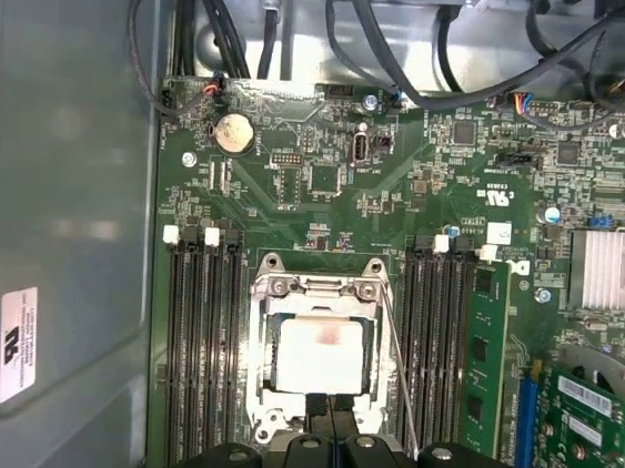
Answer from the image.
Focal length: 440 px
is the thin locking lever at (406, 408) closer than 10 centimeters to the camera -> No.
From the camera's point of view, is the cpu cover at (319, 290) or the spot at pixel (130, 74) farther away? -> cpu cover at (319, 290)
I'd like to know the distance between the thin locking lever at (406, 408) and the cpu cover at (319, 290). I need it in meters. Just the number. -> 0.081
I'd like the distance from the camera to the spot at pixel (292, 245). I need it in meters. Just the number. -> 0.235
